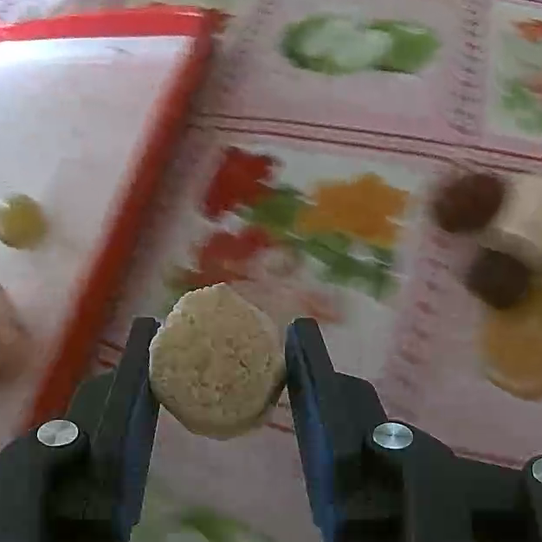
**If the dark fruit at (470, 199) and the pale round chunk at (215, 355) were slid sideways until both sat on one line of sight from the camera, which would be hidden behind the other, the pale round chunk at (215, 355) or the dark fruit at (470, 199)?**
the dark fruit

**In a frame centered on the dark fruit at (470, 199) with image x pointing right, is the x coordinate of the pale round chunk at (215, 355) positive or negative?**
negative

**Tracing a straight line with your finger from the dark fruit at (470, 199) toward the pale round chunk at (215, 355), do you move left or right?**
left

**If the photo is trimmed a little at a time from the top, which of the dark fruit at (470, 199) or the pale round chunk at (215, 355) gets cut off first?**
the dark fruit

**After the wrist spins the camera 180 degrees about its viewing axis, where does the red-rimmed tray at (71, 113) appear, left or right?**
right

